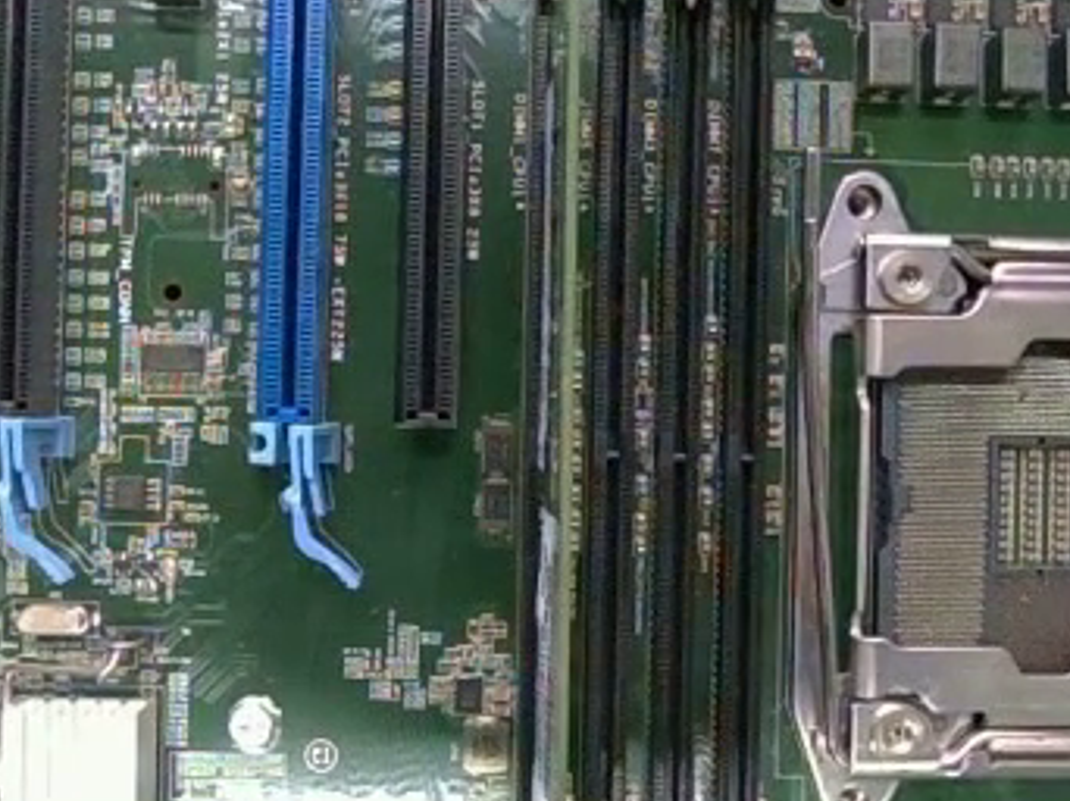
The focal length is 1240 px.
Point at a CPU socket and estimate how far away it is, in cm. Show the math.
Pixel: (1043, 561)
Endpoints: (1051, 242), (1051, 777)
Size in pixels = 777 − 242 = 535 px
Actual size ≈ 8.3 cm
Depth = focal length × actual size ÷ size in pixels = 1240 × 8.3 ÷ 535 = 19.2 cm
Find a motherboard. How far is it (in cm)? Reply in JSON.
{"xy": [361, 270], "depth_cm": 19.1}
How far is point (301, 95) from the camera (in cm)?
18.6
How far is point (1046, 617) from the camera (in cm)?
19.1
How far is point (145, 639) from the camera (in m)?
0.188
